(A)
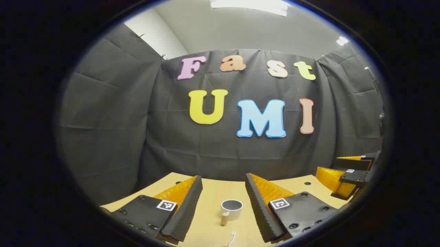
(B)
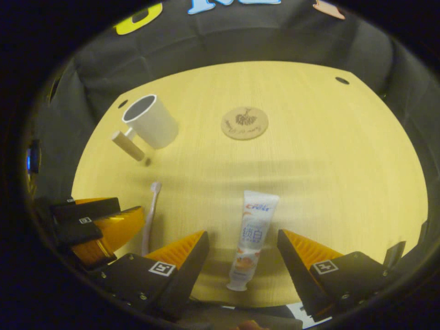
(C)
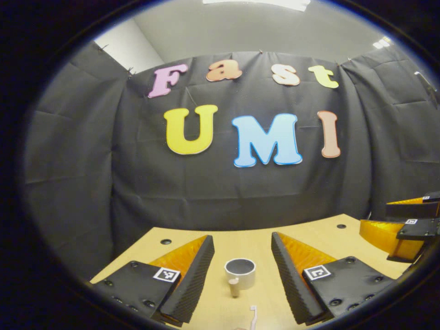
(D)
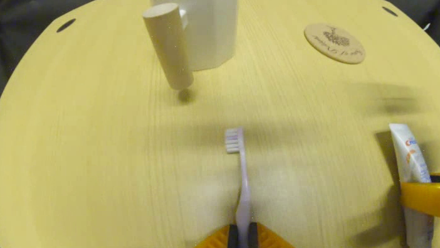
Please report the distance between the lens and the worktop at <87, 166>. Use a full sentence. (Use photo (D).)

Seen from the camera, the worktop at <87, 166> lies at a depth of 17.6 cm.

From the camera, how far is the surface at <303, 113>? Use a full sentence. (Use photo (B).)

In camera coordinates, the surface at <303, 113> has a depth of 22.8 cm.

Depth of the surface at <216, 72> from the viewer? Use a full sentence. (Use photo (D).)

From where the picture was taken, the surface at <216, 72> is about 21.4 cm away.

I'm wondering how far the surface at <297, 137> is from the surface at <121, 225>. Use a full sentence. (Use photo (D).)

distance from the surface at <121, 225> to the surface at <297, 137> is roughly 19.2 cm

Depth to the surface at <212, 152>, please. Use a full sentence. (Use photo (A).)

The camera is separated from the surface at <212, 152> by 53.6 cm.

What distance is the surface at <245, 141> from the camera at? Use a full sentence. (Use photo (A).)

The distance between the lens and the surface at <245, 141> is 51.6 cm.

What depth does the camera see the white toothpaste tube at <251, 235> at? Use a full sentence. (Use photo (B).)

The picture puts the white toothpaste tube at <251, 235> at a depth of 15.2 cm.

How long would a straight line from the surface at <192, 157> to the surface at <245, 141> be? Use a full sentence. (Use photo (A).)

From the surface at <192, 157> to the surface at <245, 141> it is 28.6 cm.

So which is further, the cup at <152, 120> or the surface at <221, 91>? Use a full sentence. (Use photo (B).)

Of the cup at <152, 120> and the surface at <221, 91>, the one with the larger depth is the surface at <221, 91>.

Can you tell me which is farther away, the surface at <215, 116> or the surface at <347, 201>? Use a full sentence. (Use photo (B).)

From the camera's viewpoint, the farther of the surface at <215, 116> and the surface at <347, 201> is the surface at <215, 116>.

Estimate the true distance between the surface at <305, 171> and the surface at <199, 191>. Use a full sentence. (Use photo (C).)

The surface at <305, 171> and the surface at <199, 191> are 41.9 cm apart.

